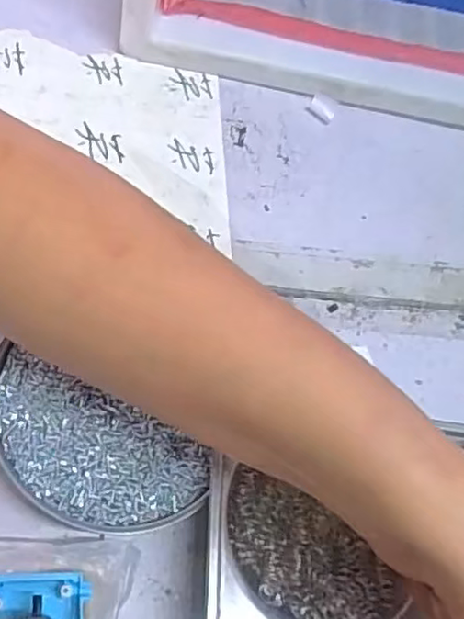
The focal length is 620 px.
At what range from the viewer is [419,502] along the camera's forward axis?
210 mm

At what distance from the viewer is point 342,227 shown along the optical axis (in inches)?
17.23

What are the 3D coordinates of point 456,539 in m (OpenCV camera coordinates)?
(0.068, 0.071, 0.209)

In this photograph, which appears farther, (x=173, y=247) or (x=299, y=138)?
(x=299, y=138)

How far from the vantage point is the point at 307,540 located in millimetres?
317

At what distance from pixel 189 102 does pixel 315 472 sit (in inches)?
12.56

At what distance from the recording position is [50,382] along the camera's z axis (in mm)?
324

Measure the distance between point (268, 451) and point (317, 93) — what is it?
13.20 inches

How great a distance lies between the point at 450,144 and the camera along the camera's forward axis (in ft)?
1.62

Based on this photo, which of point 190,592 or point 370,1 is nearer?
point 190,592

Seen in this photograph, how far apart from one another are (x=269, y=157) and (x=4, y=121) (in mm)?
252

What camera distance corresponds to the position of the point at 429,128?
19.65 inches

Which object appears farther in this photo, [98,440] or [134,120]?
[134,120]

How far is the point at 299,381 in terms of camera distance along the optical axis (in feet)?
0.71

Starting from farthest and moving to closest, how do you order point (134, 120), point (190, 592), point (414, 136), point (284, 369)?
1. point (414, 136)
2. point (134, 120)
3. point (190, 592)
4. point (284, 369)

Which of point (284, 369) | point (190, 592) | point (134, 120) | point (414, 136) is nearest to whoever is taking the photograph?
point (284, 369)

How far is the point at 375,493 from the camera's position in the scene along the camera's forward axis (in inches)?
8.47

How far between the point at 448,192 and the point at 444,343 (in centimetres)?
11.9

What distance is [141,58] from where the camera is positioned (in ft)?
1.52

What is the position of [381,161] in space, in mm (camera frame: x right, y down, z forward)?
(108, -111, 476)

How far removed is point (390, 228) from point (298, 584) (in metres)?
0.24

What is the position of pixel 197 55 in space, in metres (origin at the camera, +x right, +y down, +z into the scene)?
(-0.028, -0.192, 0.460)

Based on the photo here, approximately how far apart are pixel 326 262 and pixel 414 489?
0.757 feet
